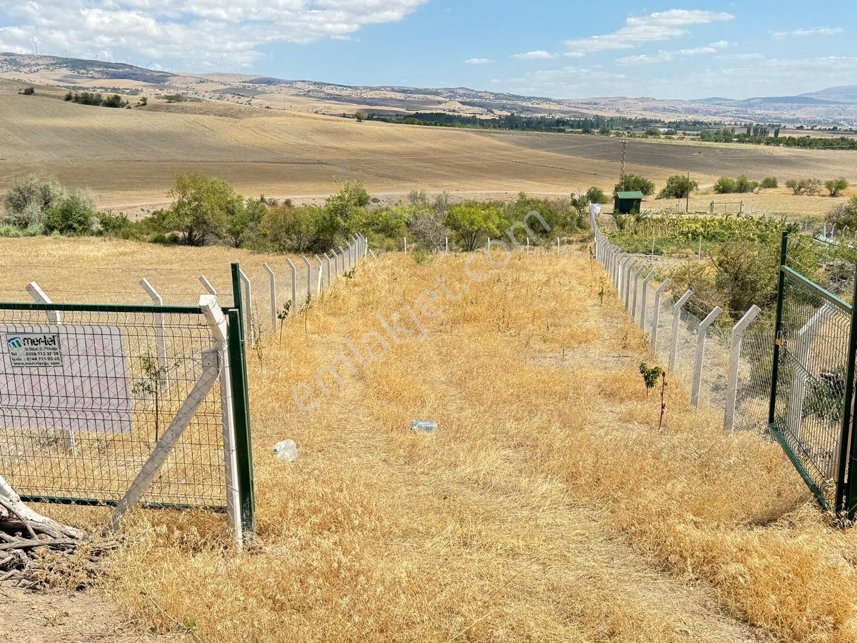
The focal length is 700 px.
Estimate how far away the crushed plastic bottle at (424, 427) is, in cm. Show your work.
Edge pixels: (410, 425), (437, 427)
Real size ≈ 32.7 cm
Size in the image = √((437 − 410)² + (427 − 425)²) = 27 px
Depth = focal length × real size ÷ size in the image = 700 × 32.7 ÷ 27 = 847.8 cm
